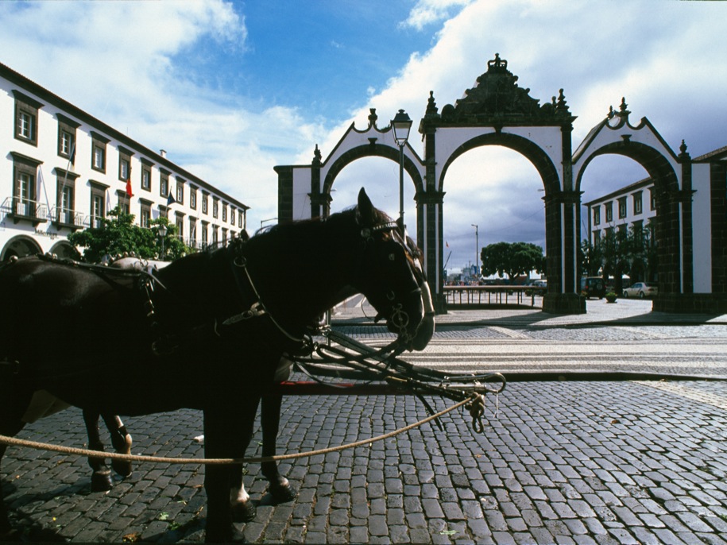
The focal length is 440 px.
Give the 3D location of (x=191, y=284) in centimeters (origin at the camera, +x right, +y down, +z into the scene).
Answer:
(-98, 7, 250)

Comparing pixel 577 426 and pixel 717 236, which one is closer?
pixel 577 426

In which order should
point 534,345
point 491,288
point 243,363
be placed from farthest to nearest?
point 491,288 → point 534,345 → point 243,363

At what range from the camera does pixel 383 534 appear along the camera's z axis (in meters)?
2.69

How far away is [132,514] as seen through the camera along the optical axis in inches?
115

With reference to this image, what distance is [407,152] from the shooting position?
19.5 m

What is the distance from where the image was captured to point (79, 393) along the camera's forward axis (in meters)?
2.44

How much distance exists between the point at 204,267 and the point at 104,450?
2.51 metres

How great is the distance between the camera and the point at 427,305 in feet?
8.35

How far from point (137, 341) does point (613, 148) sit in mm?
22554

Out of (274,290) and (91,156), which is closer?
(274,290)

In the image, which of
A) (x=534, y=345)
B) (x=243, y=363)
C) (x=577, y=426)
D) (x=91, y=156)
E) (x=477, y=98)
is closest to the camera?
(x=243, y=363)

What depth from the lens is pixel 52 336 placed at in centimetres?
244

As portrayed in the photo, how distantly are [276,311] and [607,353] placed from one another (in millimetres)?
9054

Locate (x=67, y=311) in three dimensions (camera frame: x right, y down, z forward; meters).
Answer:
(-1.64, 0.22, 2.45)

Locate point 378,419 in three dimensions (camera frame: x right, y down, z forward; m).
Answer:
(0.17, 1.63, 4.91)

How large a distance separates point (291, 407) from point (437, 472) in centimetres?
242

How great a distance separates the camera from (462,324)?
15729 mm

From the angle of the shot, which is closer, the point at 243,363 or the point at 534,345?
the point at 243,363

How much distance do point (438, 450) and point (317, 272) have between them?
8.00ft

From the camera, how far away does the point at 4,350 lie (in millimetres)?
2424

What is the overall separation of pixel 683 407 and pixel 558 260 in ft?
49.6

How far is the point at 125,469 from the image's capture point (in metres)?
3.41
